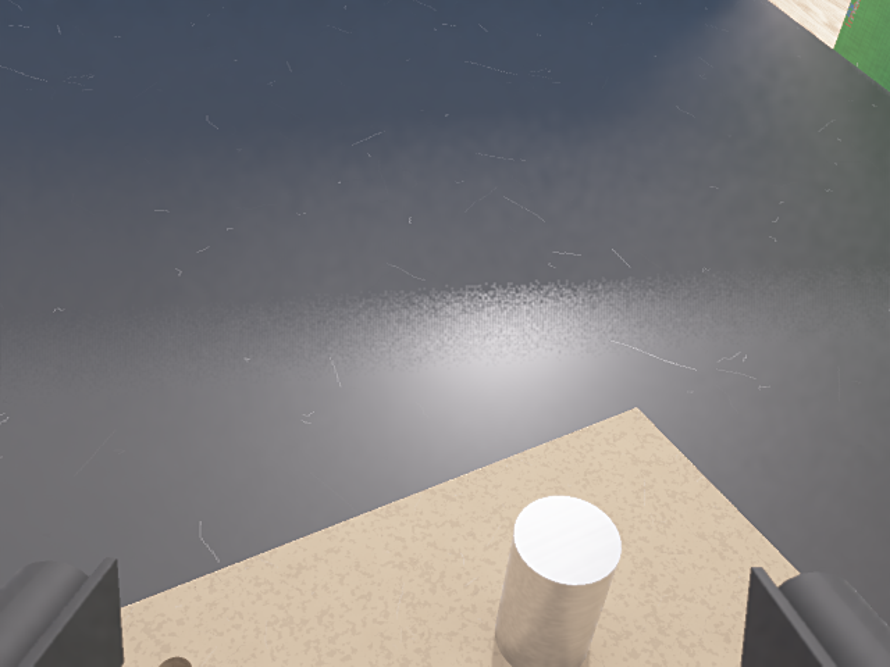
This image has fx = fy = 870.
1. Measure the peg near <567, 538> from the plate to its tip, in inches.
1.4
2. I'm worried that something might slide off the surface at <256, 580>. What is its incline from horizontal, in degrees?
0
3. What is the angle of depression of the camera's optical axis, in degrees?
40
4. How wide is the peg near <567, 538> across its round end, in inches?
0.8
